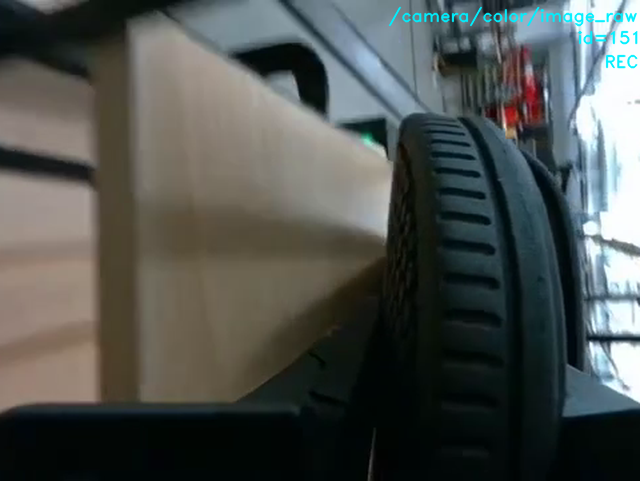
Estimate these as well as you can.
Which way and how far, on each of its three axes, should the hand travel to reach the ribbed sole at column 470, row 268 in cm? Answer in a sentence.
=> Measured from the fingertips in the gripper frame, the ribbed sole at column 470, row 268 lies 0.3 cm right, 3.1 cm up and 3.9 cm back.
